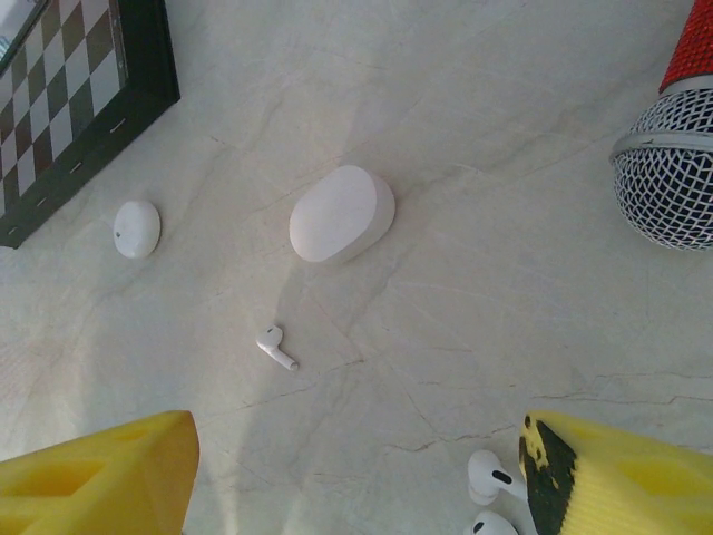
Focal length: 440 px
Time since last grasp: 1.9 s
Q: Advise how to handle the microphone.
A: Grip it gently by the handle and avoid denting the mesh head.
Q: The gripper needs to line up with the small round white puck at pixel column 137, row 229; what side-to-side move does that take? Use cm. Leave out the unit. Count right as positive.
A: -17.2
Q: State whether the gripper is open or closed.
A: The gripper is open.
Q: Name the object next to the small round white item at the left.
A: the checkered box
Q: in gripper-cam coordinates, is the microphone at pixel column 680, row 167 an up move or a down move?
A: up
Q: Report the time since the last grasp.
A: 1.9 s
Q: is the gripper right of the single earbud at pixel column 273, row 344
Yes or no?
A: yes
